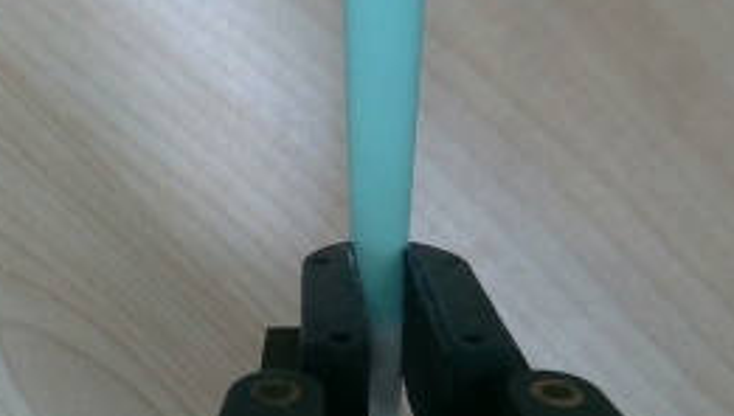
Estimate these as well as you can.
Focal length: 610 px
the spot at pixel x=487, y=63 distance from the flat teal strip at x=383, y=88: 7.8cm
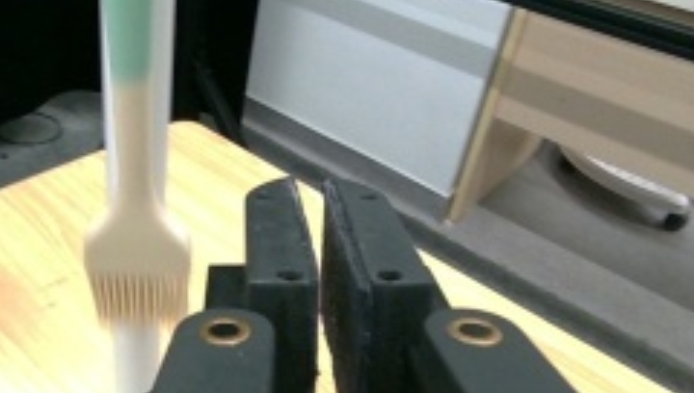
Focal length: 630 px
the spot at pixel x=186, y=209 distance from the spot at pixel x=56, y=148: 130.9cm
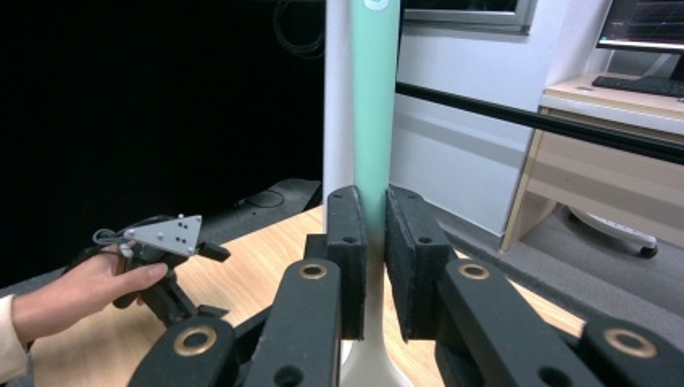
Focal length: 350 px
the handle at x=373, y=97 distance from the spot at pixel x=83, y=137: 150.2cm
